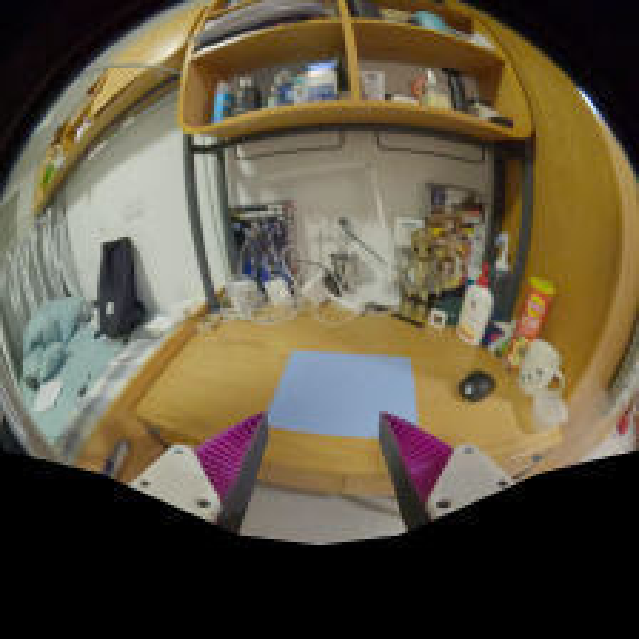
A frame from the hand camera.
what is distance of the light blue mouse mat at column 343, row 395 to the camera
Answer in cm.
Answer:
45.3 cm
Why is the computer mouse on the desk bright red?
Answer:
The computer mouse isn't red; it's black.
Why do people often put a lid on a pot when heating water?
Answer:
A lid traps heat and steam, so the water boils sooner.
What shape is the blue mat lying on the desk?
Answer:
Roughly rectangular
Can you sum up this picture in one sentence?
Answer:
A gripper with two purple-ridged fingers reaches toward a cluttered wooden desk with shelves above it, and a dark backpack stands off to the left.
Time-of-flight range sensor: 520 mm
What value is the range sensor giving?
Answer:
520 mm
